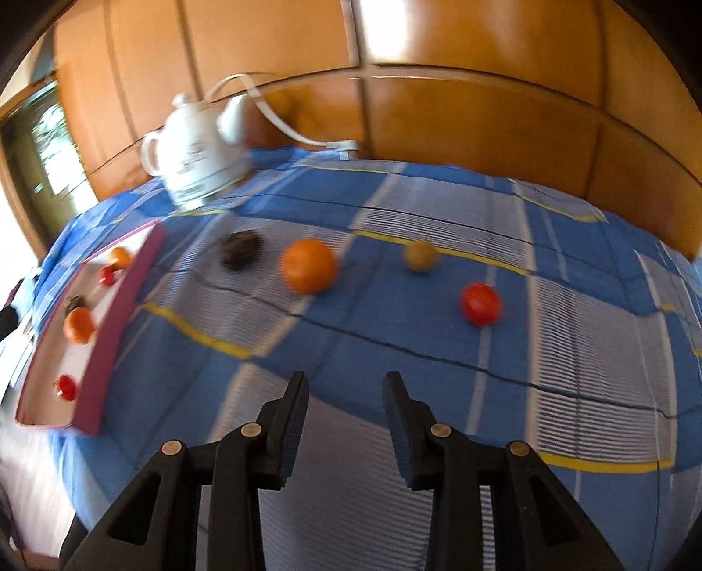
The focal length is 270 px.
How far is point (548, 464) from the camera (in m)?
0.097
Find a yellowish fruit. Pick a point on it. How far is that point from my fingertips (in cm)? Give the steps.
Where the fingertips would meet: at (347, 381), depth ≈ 12.9 cm
Yellowish fruit: at (420, 256), depth ≈ 19.6 cm
Forward = object depth - fingertip depth = 19.6 - 12.9 = 6.7 cm
Right of the fingertips ≈ 5.5 cm
Down from the fingertips ≈ -7.5 cm
Straight-line distance = √(forward² + right² + down²) = √(6.7² + 5.5² + (-7.5)²) = 11.5 cm
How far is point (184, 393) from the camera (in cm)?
15.0
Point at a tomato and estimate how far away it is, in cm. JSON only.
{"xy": [481, 304], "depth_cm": 15.9}
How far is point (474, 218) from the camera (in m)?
0.252
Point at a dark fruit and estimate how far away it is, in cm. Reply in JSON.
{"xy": [241, 249], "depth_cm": 21.7}
